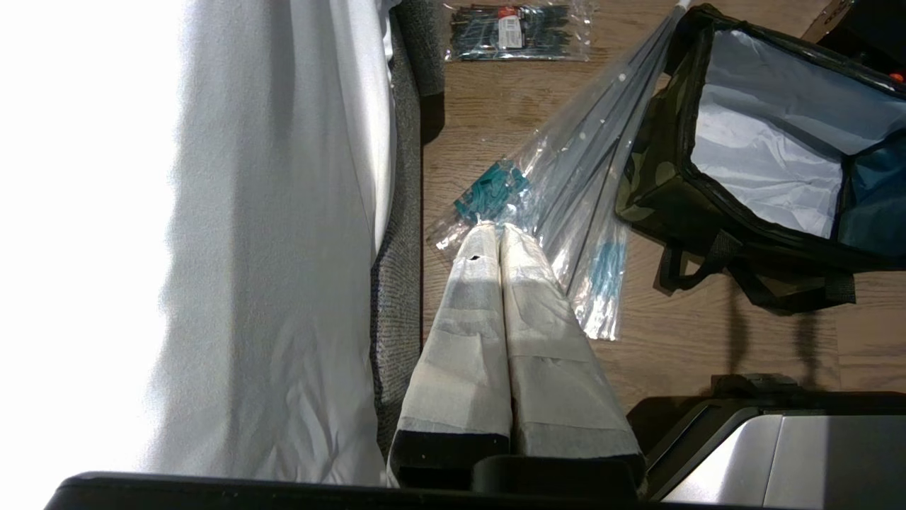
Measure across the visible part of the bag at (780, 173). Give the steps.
Real size ≈ 29.7 cm
Edges: (740, 285), (826, 50)
Apparent size = √((826 − 740)² + (285 − 50)²) = 250 px
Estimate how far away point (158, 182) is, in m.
0.115
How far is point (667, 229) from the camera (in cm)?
60.0
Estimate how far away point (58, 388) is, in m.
0.107
